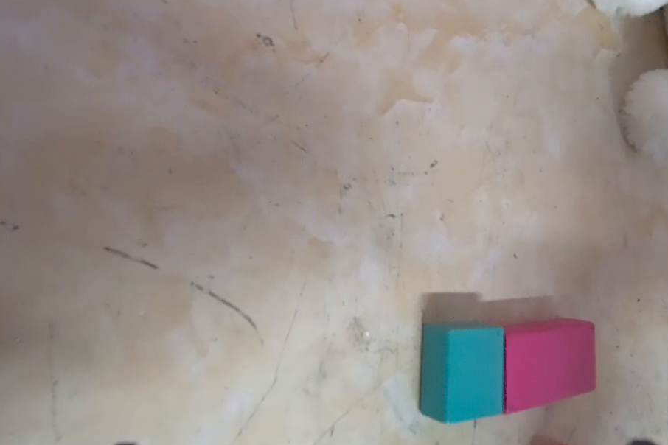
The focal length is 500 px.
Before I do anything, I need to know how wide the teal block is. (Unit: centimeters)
3.2 cm
